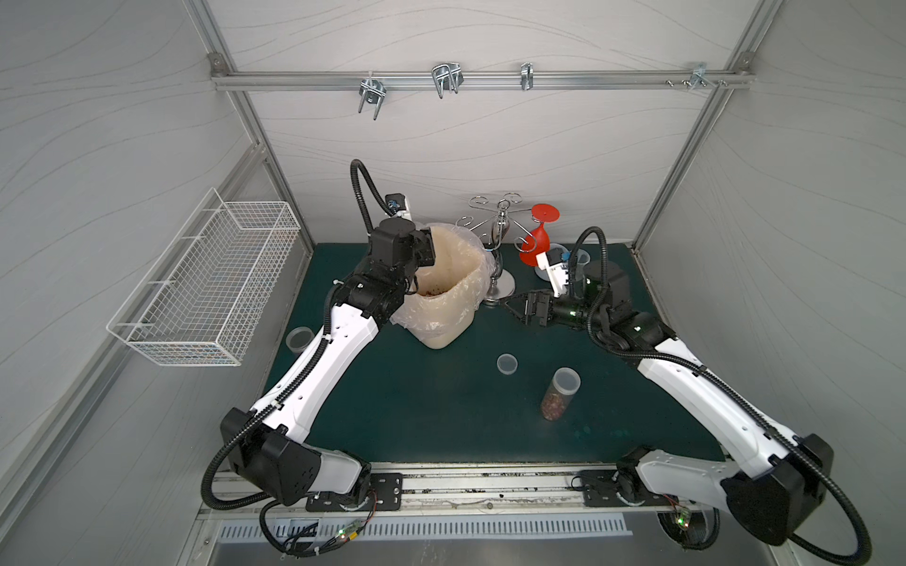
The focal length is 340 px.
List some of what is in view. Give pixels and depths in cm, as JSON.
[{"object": "clear plastic jar lid", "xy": [507, 364], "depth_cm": 94.7}, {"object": "jar with flowers right side", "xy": [566, 381], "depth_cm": 74.1}, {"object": "metal hook right end", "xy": [699, 72], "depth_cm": 78.0}, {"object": "aluminium top rail", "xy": [220, 80], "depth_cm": 79.0}, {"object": "white wire basket", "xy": [205, 299], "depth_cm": 69.8}]
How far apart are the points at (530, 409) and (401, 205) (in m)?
0.594
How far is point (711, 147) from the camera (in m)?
0.929
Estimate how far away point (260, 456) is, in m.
0.431
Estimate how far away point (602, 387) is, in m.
0.729
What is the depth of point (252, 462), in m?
0.429
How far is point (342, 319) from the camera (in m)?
0.488
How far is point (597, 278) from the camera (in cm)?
54.9
